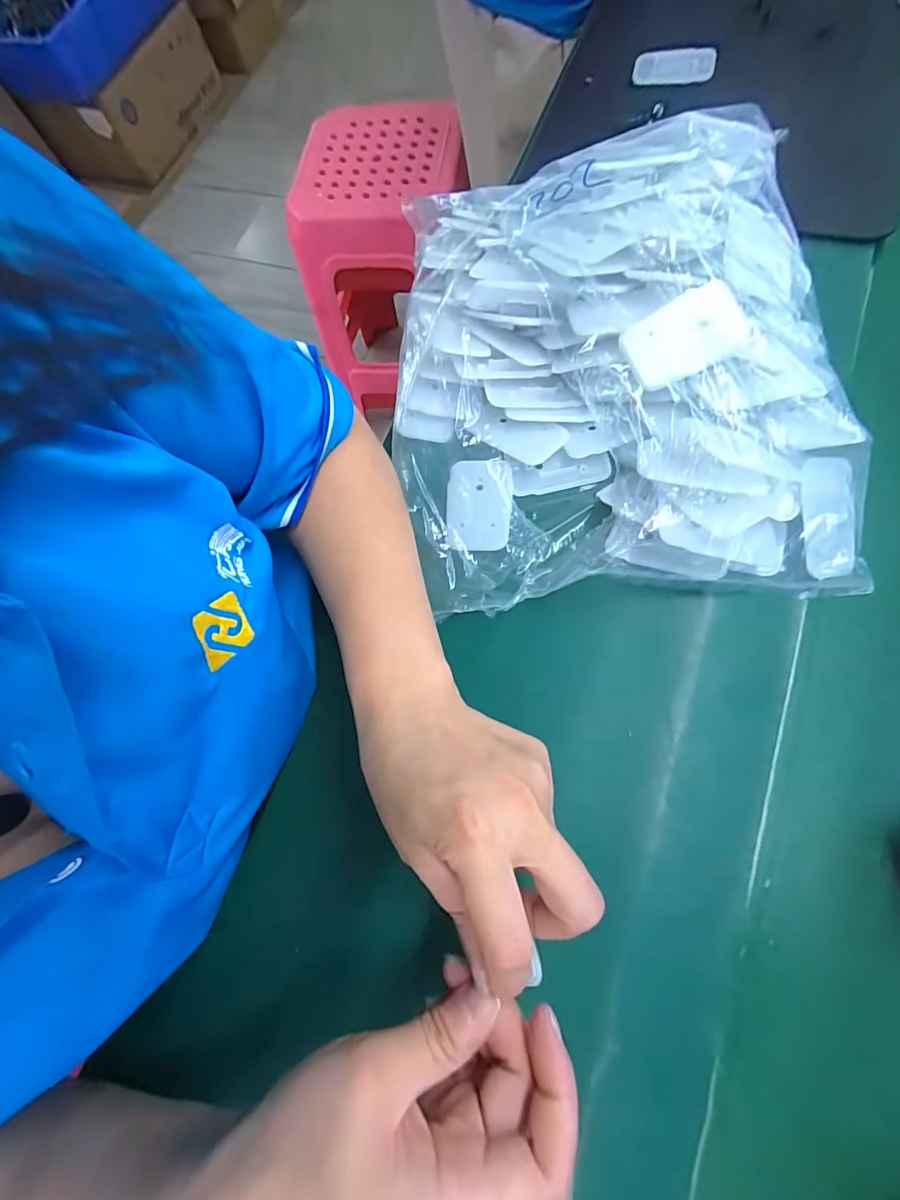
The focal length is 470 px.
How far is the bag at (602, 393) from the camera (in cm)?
29.8
